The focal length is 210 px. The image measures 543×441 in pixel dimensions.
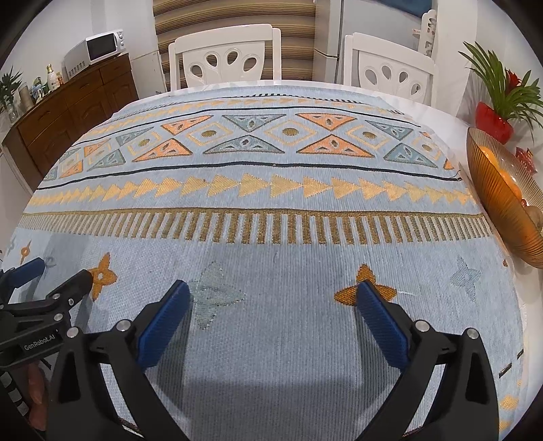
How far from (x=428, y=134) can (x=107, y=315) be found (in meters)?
0.451

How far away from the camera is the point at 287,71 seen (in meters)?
1.347

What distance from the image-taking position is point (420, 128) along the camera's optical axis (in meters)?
0.257

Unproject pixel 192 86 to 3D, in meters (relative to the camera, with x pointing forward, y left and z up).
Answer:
(0.541, 0.260, 0.450)

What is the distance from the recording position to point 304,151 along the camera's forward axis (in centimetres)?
21.0

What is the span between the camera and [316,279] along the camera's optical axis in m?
0.126

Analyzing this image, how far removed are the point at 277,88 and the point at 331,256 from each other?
1.249 feet

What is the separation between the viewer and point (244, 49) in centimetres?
47.5

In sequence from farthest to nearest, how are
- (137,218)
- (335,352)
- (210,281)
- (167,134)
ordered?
(167,134) → (137,218) → (210,281) → (335,352)

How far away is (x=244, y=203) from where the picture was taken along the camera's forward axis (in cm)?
16.5

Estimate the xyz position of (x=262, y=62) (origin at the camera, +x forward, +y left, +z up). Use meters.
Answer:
(0.504, 0.028, 0.496)

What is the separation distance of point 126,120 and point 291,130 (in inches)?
12.98

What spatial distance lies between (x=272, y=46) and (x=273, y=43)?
0.063 ft

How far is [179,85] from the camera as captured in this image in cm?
53.8

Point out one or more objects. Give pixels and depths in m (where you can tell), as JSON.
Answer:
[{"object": "bowl", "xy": [499, 203]}, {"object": "fruit", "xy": [512, 185]}, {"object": "cloth", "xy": [271, 237], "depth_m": 0.146}]

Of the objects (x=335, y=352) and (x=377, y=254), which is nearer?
(x=335, y=352)

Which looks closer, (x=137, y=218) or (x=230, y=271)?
(x=230, y=271)

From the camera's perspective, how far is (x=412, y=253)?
0.133 meters
